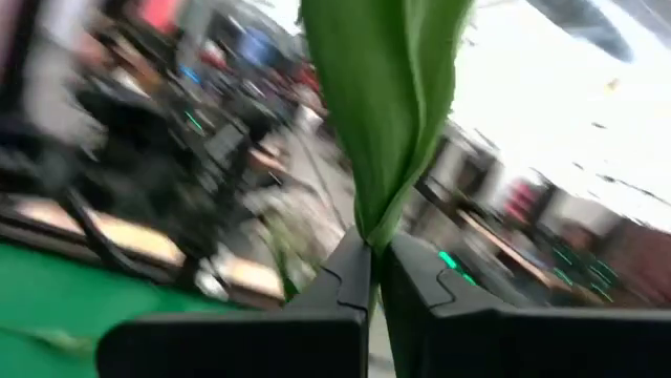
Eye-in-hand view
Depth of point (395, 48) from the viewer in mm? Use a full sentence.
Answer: The z-distance from the camera to point (395, 48) is 85 millimeters.
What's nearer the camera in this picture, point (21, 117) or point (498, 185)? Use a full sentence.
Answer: The nearer to the camera, of point (21, 117) and point (498, 185), is point (21, 117).
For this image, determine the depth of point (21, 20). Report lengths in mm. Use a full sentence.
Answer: Point (21, 20) sits 523 millimeters from the camera.
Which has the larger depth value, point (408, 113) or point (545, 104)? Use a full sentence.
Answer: Ranking point (408, 113) and point (545, 104) by depth, the farther comes out as point (545, 104).
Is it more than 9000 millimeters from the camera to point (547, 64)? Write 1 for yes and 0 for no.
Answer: 0
